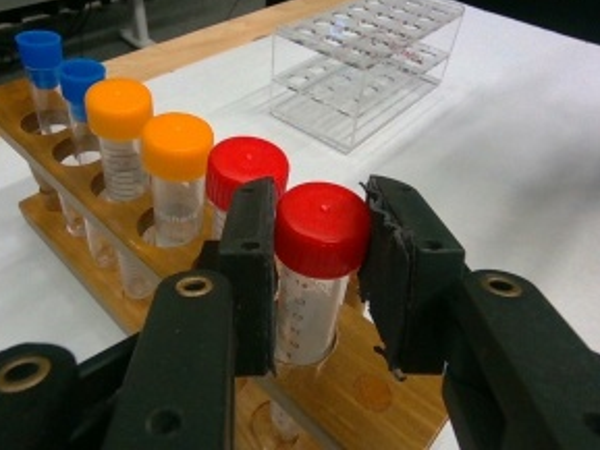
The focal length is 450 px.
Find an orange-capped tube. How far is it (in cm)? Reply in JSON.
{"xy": [179, 133], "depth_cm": 13.3}
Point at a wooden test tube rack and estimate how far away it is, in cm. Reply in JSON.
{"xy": [370, 413], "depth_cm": 11.4}
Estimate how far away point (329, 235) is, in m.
0.09
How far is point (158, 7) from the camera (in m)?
2.19
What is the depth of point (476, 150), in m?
0.35
